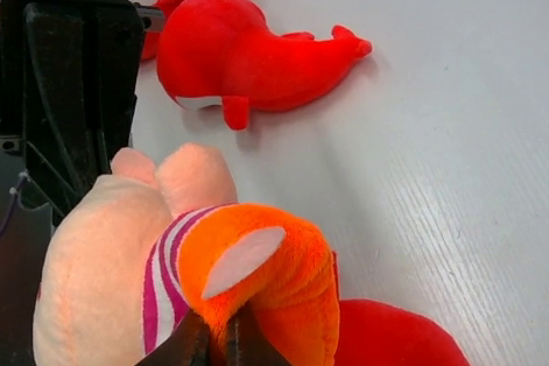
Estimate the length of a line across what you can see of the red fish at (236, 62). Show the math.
Physical span ≈ 17.8 cm
Edge pixels: (160, 40), (330, 90)
Span in the image = sqrt((330 - 160)^2 + (90 - 40)^2) = 177 px
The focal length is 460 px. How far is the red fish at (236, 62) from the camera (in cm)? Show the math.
Distance from the camera = focal length * physical span / span in the image = 460 * 17.8 / 177 = 46.3 cm
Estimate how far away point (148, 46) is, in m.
0.580
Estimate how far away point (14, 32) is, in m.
0.203
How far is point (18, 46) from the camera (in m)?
0.208
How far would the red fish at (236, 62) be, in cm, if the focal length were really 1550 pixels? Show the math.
Distance from the camera = focal length * physical span / span in the image = 1550 * 17.8 / 177 = 155.9 cm
